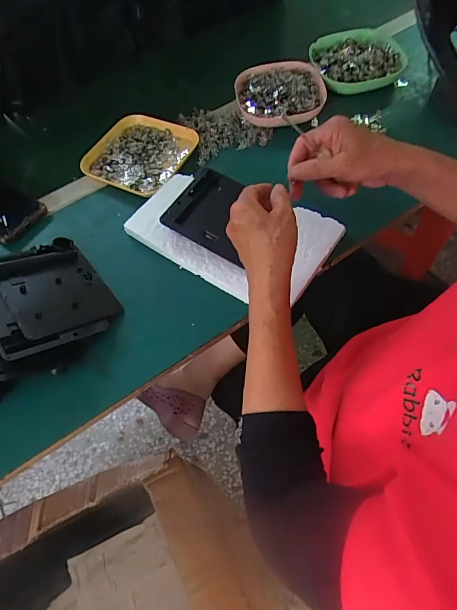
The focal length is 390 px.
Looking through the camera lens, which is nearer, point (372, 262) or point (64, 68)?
point (372, 262)

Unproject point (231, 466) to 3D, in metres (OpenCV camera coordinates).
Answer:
(0.007, 0.430, 1.043)

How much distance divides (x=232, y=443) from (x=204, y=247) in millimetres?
736

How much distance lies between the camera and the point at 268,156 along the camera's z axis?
0.575 metres

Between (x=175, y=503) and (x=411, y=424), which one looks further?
(x=175, y=503)

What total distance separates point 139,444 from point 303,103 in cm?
92.2

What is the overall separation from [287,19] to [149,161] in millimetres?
613

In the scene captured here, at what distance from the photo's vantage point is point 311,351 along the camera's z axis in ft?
3.861

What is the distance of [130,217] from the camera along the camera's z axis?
535 millimetres

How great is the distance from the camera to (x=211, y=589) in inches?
17.96

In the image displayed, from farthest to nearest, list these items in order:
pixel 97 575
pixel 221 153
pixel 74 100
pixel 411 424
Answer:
pixel 74 100, pixel 97 575, pixel 221 153, pixel 411 424

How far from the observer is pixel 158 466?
1.637ft

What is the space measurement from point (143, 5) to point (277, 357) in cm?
69.8

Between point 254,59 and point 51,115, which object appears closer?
point 51,115

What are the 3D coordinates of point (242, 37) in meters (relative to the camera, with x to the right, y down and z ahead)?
(0.030, -0.586, 0.859)

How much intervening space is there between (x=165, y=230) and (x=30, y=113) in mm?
401

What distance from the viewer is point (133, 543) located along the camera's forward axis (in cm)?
68.5

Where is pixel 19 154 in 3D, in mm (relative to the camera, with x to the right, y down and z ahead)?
(-373, -268, 699)

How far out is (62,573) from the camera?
73.0cm

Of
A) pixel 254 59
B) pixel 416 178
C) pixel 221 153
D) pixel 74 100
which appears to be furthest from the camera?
pixel 254 59

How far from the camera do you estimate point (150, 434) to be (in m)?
1.096

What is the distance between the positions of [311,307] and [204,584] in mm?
388

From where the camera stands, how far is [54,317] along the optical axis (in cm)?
43.1
